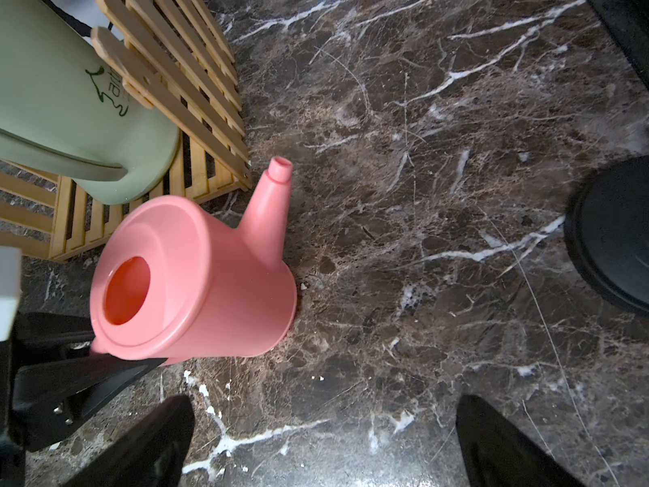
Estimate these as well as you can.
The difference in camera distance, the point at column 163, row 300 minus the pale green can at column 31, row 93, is -2.7 inches.
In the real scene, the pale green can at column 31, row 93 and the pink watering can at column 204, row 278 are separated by 8.7 inches, point to point.
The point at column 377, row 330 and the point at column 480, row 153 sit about 6.9 inches from each other.
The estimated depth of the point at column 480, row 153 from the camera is 9.9 inches.
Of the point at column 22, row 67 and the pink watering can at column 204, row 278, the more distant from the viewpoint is the point at column 22, row 67.
